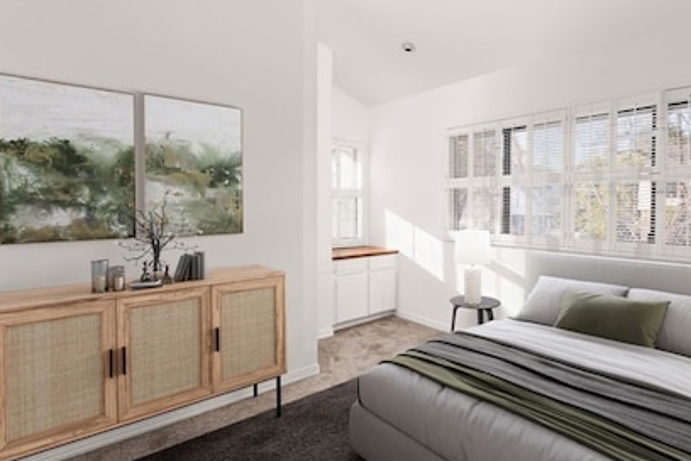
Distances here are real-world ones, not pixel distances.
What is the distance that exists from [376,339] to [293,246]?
149 centimetres

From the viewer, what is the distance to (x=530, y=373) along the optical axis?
204 centimetres

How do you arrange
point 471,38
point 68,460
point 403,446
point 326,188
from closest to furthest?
1. point 403,446
2. point 68,460
3. point 471,38
4. point 326,188

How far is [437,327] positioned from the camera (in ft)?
15.4

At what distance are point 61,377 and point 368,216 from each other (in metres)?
3.79

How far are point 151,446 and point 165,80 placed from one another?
2241mm

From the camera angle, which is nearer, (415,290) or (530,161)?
(530,161)

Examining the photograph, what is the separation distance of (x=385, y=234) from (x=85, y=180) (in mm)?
3304

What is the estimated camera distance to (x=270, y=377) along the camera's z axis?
296 centimetres

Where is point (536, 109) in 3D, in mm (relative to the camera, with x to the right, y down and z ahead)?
(1720, -1087, 3635)

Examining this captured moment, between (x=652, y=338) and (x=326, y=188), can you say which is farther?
(x=326, y=188)

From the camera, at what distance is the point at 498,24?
10.9ft

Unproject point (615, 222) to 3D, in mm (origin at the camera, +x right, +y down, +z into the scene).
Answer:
(2121, -60, 3117)

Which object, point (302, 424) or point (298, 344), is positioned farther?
point (298, 344)

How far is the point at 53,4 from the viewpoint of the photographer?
2.59 meters

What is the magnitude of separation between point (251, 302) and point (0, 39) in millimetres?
1890

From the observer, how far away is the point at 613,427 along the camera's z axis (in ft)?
5.03

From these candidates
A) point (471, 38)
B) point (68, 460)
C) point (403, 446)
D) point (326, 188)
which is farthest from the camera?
point (326, 188)

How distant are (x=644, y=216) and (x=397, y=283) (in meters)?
2.86

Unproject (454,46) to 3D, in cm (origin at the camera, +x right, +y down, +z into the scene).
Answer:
(101, -167, 376)

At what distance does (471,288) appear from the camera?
382 centimetres

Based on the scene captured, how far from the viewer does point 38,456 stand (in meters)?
2.65

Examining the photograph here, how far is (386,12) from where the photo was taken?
3638mm
